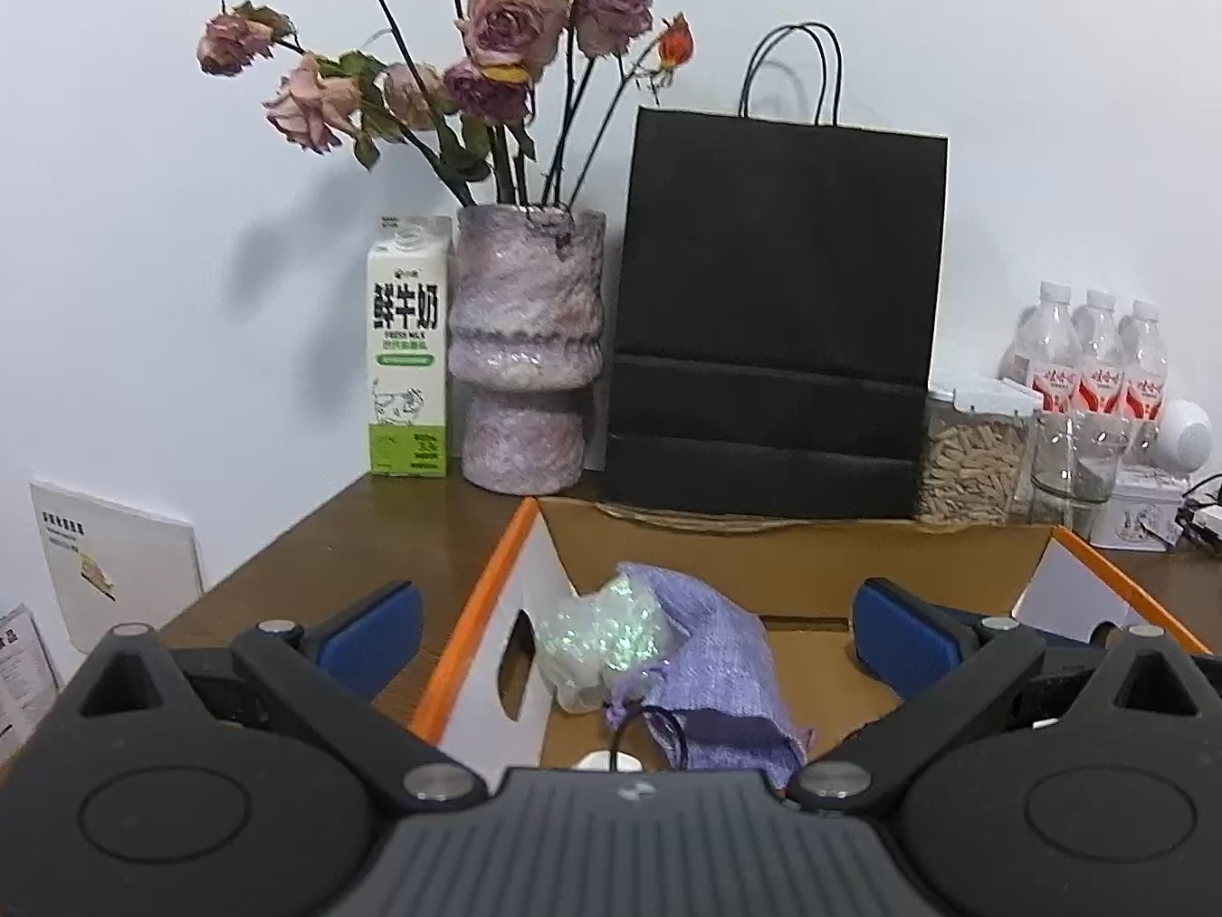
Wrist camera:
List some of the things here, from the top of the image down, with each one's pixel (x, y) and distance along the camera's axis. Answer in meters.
- dried pink rose: [230, 41]; 0.414 m
- dried pink rose: [404, 97]; 0.515 m
- dried pink rose: [494, 102]; 0.427 m
- dried pink rose: [309, 107]; 0.401 m
- milk carton: [407, 268]; 0.556 m
- black paper bag: [778, 281]; 0.517 m
- marbled ceramic vase: [527, 315]; 0.526 m
- clear plastic bottle: [1046, 346]; 0.565 m
- clear plastic bottle: [1102, 364]; 0.557 m
- clear plastic bottle: [1146, 364]; 0.555 m
- clear plastic food container: [978, 432]; 0.522 m
- purple cloth: [720, 681]; 0.254 m
- cardboard box: [484, 702]; 0.229 m

